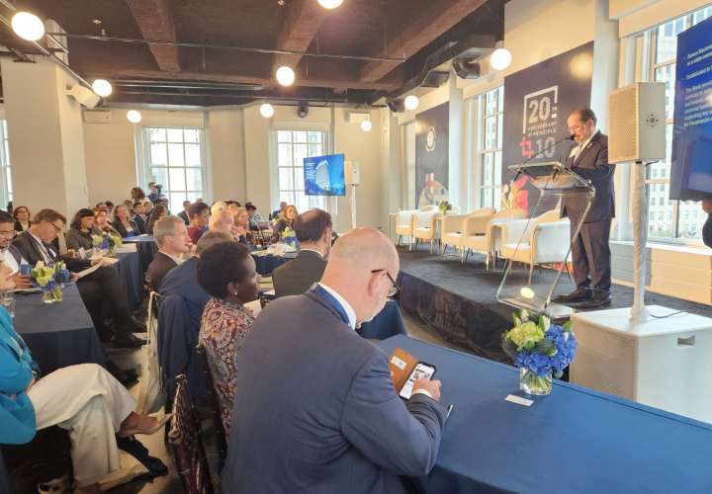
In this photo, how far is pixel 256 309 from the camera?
255 centimetres

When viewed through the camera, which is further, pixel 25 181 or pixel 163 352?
pixel 25 181

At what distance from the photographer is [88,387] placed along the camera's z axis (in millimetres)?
2039

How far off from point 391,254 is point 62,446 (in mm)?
2066

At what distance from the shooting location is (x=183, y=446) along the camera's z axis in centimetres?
112

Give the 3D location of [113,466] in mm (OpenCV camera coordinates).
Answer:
(-1085, 983, 2068)

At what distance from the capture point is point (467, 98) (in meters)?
8.29

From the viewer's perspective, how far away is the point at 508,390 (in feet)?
5.06

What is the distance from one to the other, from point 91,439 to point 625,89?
10.4 feet

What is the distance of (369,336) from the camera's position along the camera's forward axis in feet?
9.64

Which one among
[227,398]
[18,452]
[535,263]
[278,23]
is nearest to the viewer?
[227,398]

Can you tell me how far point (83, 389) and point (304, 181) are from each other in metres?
10.8

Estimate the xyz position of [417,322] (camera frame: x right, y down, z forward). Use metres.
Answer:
(0.72, 0.89, 5.42)

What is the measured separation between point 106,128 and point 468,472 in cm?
1294

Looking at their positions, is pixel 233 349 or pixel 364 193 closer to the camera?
pixel 233 349

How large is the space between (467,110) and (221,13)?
4.45m

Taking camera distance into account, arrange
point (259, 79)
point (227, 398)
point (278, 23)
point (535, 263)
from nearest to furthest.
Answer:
point (227, 398) → point (535, 263) → point (278, 23) → point (259, 79)

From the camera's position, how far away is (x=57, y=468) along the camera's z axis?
2232 millimetres

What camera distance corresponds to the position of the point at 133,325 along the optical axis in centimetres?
449

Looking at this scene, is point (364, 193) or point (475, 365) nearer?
point (475, 365)

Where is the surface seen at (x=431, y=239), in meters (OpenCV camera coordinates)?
(1.26, -0.12, 7.73)

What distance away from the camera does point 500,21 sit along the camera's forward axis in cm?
712

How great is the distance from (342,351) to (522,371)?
2.66 ft
